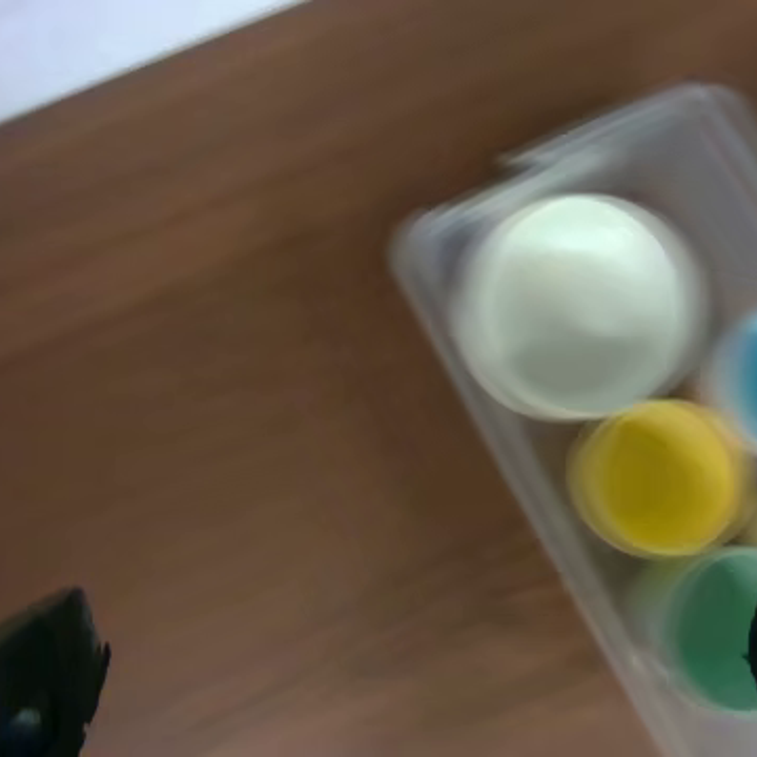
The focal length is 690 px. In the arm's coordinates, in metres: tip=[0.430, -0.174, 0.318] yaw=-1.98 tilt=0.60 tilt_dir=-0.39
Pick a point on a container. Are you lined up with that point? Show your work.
Container: at (671, 171)
Going straight down, the gripper lands at: (438, 511)
Gap right in the image ≈ 0.149 m
Gap up in the image ≈ 0.219 m
Image right, in the arm's axes = (cos(yaw), sin(yaw)) = (cos(-1.98), sin(-1.98)) = (-0.398, -0.917)
Image up, in the arm's axes = (-sin(yaw), cos(yaw)) = (0.917, -0.398)
Move = gap right · image right + gap up · image up = 0.149 · (-0.398, -0.917) + 0.219 · (0.917, -0.398) = (0.142, -0.224) m
New position = tip + move = (0.430, -0.174) + (0.142, -0.224) = (0.572, -0.398) m
Length of the move = √(0.142² + (-0.224)²) = 0.265 m
Lined up (within 0.02 m)? 0.265 ≥ 0.02, so no
